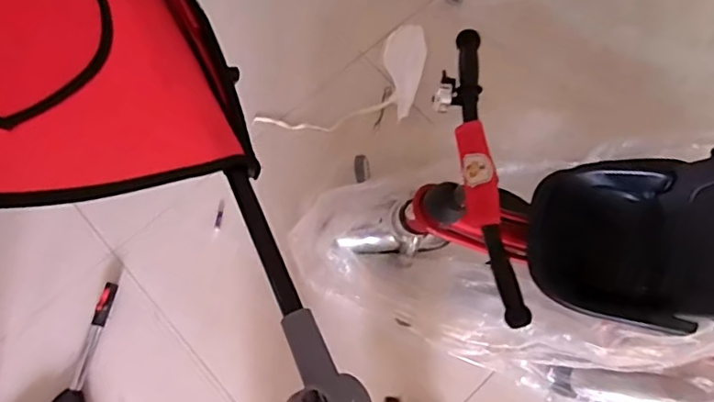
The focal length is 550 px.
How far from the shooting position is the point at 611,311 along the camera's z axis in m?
0.920

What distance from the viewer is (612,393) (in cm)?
101.8

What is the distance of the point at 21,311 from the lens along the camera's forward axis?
4.157ft

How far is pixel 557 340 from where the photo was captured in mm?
906

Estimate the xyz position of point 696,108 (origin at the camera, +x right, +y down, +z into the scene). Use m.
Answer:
(0.836, -0.227, 1.355)

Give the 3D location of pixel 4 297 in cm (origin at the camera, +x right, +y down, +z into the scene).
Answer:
(-81.5, 22.3, 126.9)

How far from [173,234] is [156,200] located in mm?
93

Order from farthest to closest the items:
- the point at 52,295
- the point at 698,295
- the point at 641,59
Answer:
the point at 641,59 > the point at 52,295 > the point at 698,295

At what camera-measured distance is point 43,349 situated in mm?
1262

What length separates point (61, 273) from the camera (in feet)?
4.217

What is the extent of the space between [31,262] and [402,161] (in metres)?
0.903

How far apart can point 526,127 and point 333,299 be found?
0.677 m

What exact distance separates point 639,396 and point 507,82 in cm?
81.2

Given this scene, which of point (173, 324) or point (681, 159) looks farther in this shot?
point (173, 324)

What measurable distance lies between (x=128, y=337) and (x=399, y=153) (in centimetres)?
77.0

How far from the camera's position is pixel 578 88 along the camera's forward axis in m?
1.445

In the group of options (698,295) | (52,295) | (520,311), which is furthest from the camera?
(52,295)

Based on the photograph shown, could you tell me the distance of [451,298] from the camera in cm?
109.2

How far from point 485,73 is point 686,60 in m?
0.479

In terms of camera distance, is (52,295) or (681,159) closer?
(681,159)

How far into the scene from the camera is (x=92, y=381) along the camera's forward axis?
4.006 feet

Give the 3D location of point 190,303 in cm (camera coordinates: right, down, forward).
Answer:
(-39.5, 24.2, 130.2)

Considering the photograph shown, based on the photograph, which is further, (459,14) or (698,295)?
(459,14)
